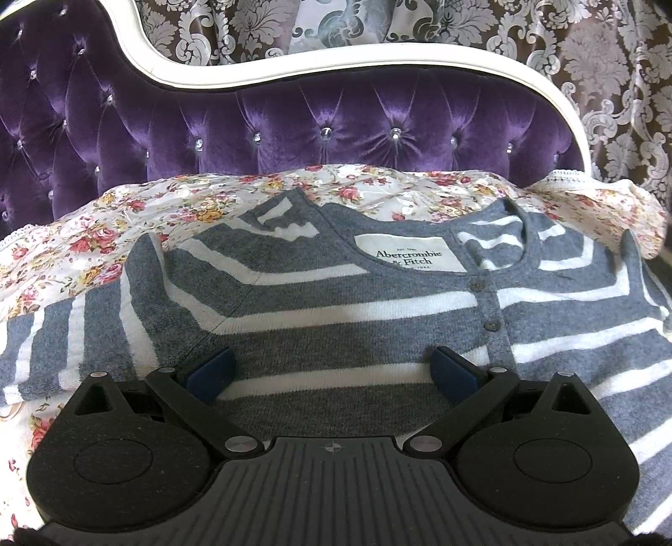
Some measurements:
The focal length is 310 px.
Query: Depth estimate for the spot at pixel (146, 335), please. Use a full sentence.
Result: In this image, the depth of the spot at pixel (146, 335) is roughly 13.6 cm.
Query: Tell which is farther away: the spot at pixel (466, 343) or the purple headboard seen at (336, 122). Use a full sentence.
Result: As for the spot at pixel (466, 343) and the purple headboard seen at (336, 122), the farther away is the purple headboard seen at (336, 122).
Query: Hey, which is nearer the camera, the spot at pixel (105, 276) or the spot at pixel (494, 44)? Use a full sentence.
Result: Weighing the spot at pixel (105, 276) against the spot at pixel (494, 44) for camera distance, the nearer is the spot at pixel (105, 276).
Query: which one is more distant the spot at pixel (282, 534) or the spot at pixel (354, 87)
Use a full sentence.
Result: Checking the spot at pixel (282, 534) against the spot at pixel (354, 87), the farther from the camera turns out to be the spot at pixel (354, 87).
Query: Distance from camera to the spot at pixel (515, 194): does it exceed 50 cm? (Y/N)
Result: N
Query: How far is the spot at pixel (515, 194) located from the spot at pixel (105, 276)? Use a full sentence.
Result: The segment joining the spot at pixel (515, 194) and the spot at pixel (105, 276) has a length of 44.7 cm.
